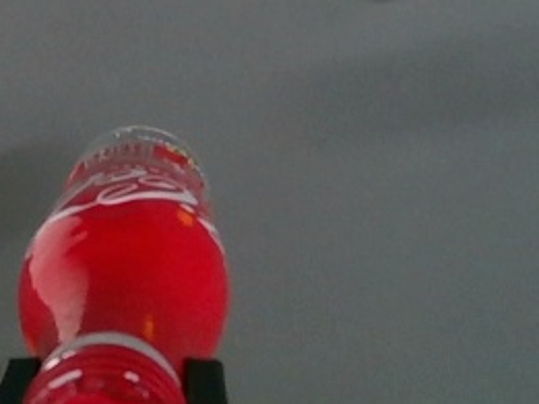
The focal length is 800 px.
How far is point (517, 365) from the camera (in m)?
0.589
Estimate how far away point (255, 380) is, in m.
0.566
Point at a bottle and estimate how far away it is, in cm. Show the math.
Position in the image: (122, 281)
Endpoints: (23, 334), (217, 342)
Span in pixels = sqrt((217 - 23)^2 + (342 - 334)^2) = 194 px
Real span: about 4.3 cm
Distance from the camera = focal length * real span / span in pixels = 800 * 4.3 / 194 = 17.7 cm
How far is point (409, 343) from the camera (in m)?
0.571
